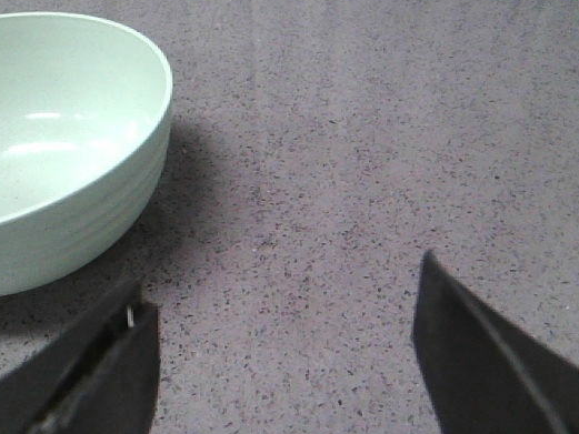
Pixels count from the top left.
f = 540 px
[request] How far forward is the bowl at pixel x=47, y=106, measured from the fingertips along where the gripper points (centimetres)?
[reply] Roughly 27.8 cm.
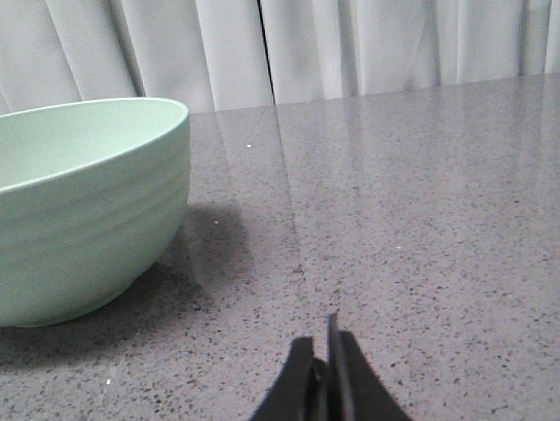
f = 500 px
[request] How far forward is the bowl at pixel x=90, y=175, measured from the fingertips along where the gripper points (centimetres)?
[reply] Roughly 12.2 cm.
